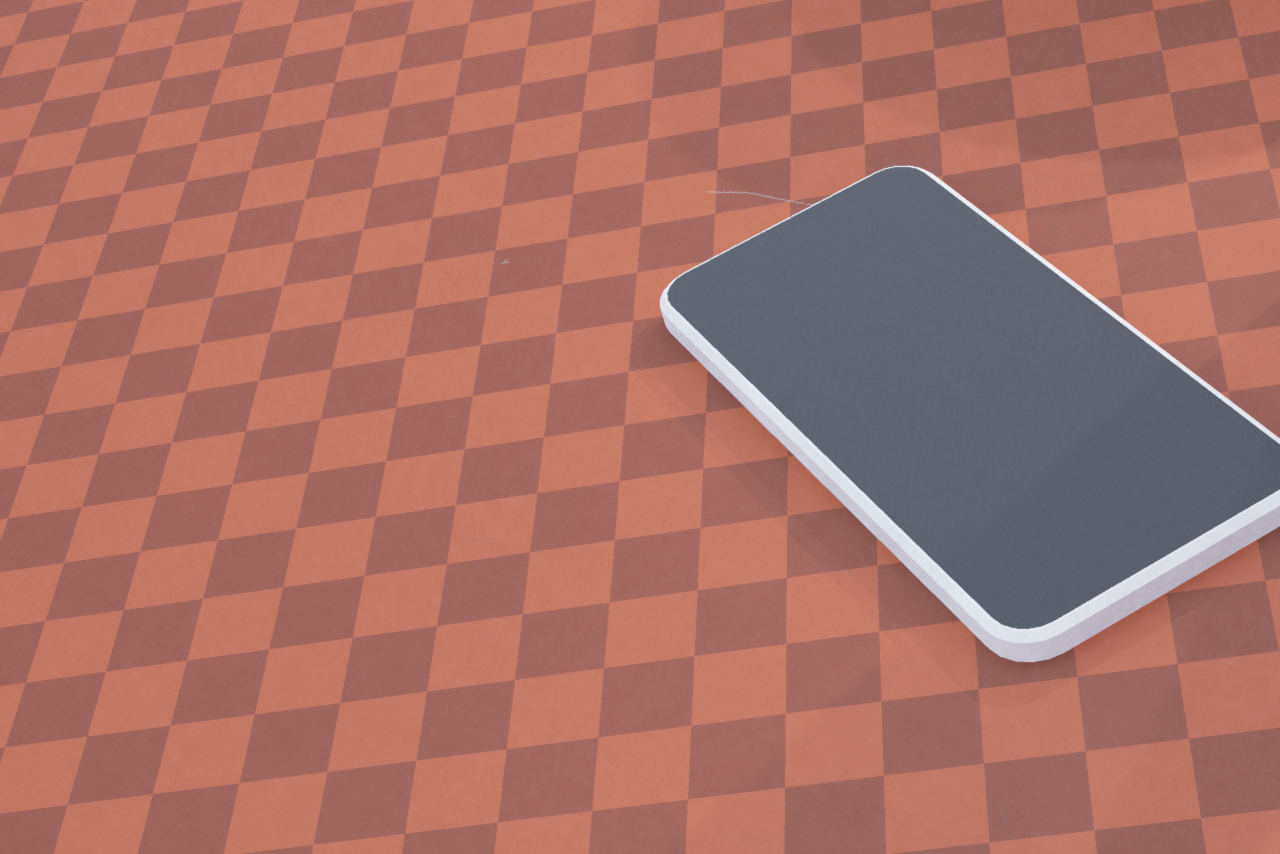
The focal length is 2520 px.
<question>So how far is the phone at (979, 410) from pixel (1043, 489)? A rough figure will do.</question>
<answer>0.03 m</answer>
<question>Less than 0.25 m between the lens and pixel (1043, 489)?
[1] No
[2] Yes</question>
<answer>1</answer>
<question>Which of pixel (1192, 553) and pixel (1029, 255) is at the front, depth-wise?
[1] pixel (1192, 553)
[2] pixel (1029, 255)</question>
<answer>1</answer>
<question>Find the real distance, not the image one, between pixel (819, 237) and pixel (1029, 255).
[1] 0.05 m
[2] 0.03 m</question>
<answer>1</answer>
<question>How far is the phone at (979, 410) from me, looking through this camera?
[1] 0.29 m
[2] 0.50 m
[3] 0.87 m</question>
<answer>2</answer>
